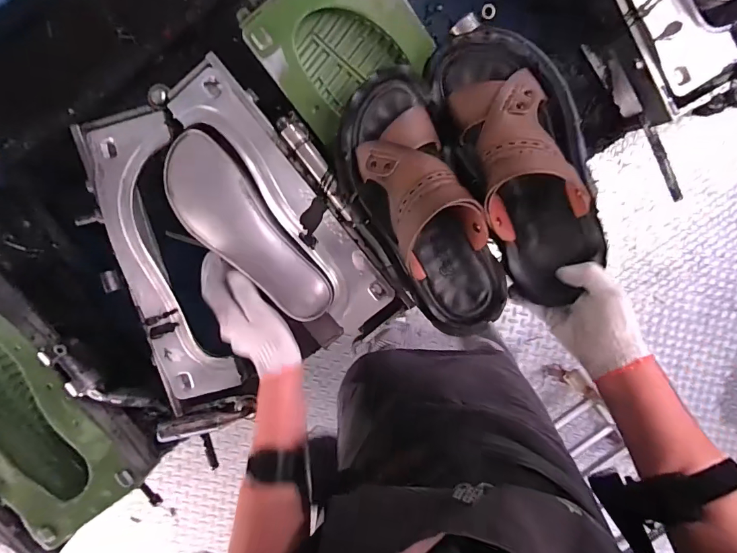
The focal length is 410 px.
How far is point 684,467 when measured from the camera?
0.34 meters

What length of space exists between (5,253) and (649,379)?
0.86 meters

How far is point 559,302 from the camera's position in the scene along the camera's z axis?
43.3 centimetres

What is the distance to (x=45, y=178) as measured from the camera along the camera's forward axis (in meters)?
0.58

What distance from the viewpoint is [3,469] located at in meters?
0.54

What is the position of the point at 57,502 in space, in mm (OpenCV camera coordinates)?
(-394, 287, 523)

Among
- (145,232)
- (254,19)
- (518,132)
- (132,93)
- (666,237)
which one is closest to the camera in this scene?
(518,132)

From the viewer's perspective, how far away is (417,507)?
317mm

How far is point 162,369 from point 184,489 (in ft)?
0.88

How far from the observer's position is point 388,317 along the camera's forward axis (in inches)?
20.02

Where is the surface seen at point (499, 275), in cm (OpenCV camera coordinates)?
(14.3, -0.1, 44.7)

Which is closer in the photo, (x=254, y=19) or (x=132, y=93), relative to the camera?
(x=254, y=19)

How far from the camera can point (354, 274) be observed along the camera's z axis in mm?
495

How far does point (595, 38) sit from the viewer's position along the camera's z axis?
1.917ft

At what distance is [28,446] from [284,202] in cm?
46.7

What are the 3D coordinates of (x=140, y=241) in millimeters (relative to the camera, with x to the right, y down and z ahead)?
(-264, -40, 478)

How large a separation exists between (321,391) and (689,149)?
1.34 meters

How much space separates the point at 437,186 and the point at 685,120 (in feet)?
4.12

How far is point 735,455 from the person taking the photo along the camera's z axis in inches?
53.26

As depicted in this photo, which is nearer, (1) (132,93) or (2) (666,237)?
(1) (132,93)

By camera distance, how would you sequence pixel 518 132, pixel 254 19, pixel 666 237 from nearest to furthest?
pixel 518 132 < pixel 254 19 < pixel 666 237

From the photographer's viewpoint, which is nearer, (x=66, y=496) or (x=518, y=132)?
(x=518, y=132)

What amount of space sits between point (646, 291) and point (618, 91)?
88.3cm
